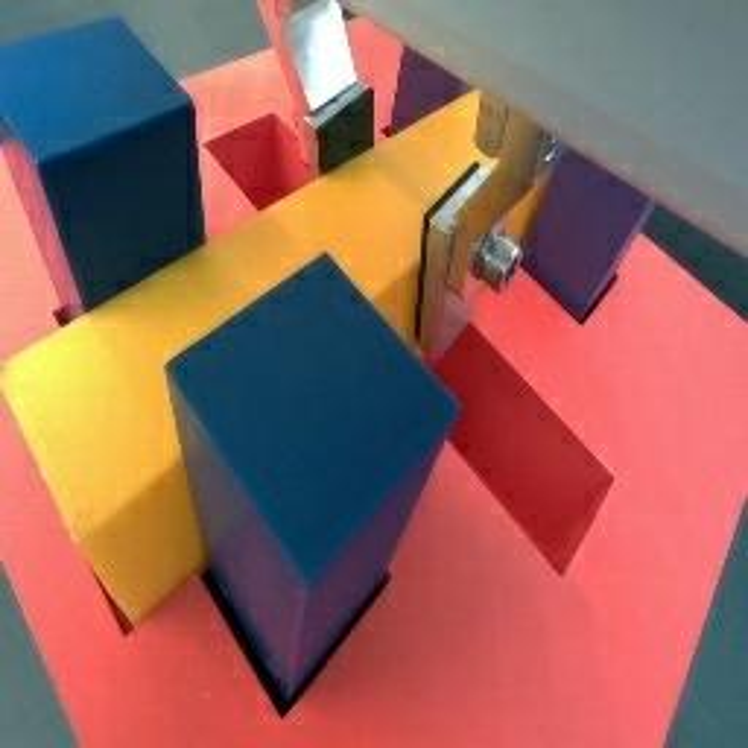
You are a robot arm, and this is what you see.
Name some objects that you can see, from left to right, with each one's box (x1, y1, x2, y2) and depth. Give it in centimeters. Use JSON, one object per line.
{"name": "blue rectangular block", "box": [0, 18, 205, 316], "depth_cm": 8.2}
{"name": "blue rectangular block", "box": [167, 254, 459, 698], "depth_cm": 6.2}
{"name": "blue rectangular block", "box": [389, 47, 470, 134], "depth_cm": 17.4}
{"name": "blue rectangular block", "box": [523, 152, 652, 321], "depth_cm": 14.8}

